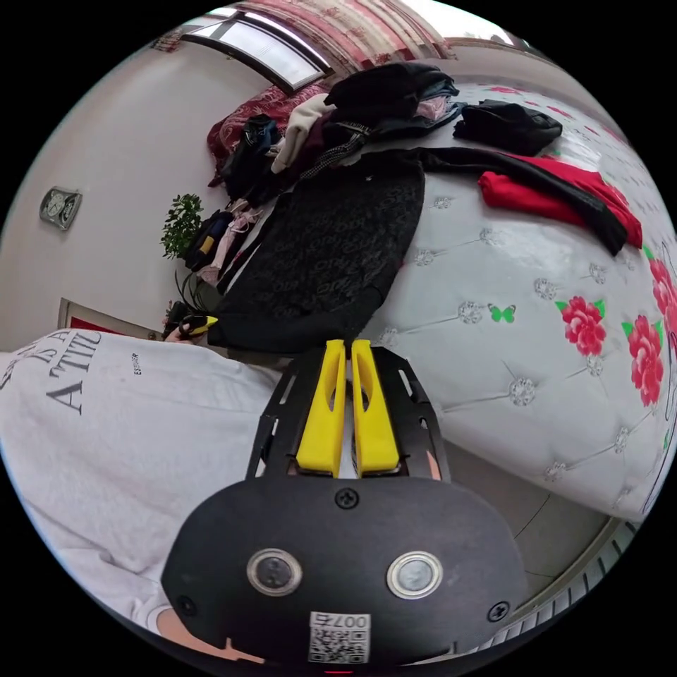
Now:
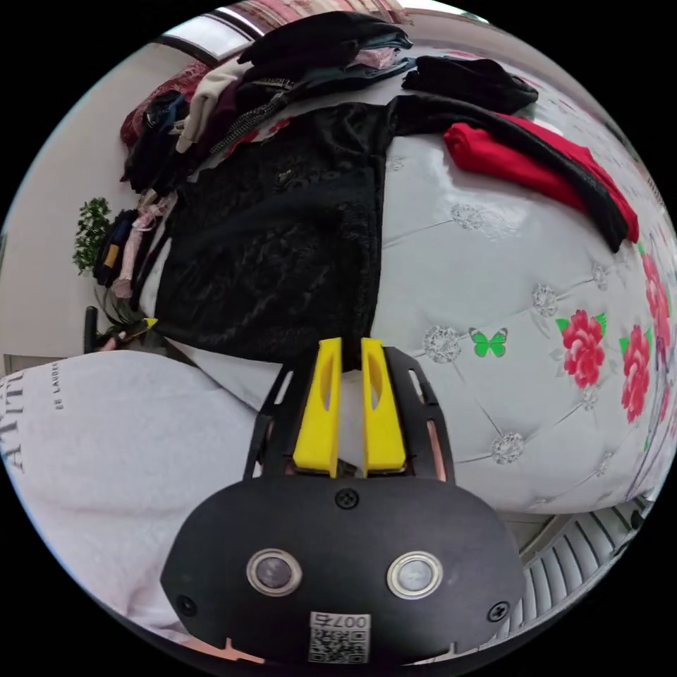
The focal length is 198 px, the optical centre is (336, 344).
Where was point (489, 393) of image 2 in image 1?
[503, 346]
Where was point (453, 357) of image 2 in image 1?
[476, 321]
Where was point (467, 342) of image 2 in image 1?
[486, 312]
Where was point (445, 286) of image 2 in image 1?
[472, 279]
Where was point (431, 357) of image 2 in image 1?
[462, 320]
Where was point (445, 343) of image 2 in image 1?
[471, 312]
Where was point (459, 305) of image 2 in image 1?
[481, 290]
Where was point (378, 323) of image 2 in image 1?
[428, 299]
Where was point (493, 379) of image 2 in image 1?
[506, 337]
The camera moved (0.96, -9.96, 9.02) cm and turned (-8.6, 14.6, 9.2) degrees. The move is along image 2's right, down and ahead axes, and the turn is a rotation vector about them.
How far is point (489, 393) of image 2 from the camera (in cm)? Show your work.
Match in image 1: (503, 346)
Lens distortion: too large to triangulate
Estimated depth ~ 14.0 cm
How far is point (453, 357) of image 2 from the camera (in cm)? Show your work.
Match in image 1: (476, 321)
Lens distortion: too large to triangulate
Estimated depth ~ 15.6 cm
